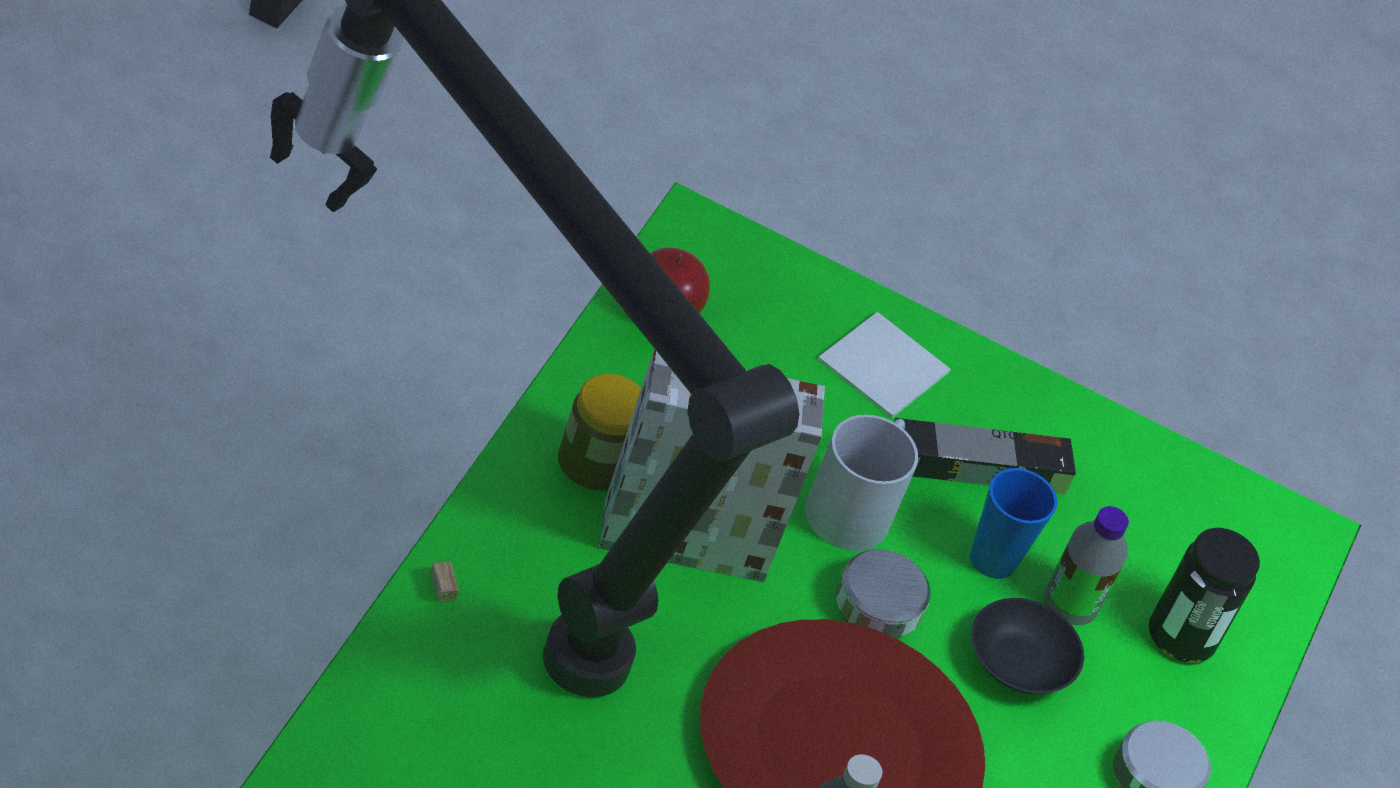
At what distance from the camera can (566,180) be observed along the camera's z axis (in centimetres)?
284.4

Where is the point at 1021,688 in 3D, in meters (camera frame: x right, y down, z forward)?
(0.297, 0.272, 3.131)

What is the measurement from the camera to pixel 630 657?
3042 millimetres

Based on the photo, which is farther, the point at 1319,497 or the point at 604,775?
the point at 1319,497

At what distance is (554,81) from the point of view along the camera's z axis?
4.865 meters

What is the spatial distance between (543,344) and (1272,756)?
43.17 inches

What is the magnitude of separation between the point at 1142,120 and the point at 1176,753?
2.134m

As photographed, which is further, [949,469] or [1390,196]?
[1390,196]

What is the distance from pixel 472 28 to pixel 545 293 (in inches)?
20.20

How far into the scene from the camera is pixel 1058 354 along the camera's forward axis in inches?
186.44

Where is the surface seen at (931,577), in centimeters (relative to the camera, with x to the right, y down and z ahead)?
(22.0, 17.5, 323.0)

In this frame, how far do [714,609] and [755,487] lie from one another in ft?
0.450

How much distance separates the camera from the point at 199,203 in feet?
14.935

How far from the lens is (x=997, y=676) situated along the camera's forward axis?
3.134 metres

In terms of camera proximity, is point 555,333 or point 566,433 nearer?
point 566,433

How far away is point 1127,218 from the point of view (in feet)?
16.243

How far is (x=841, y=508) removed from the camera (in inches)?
125.62
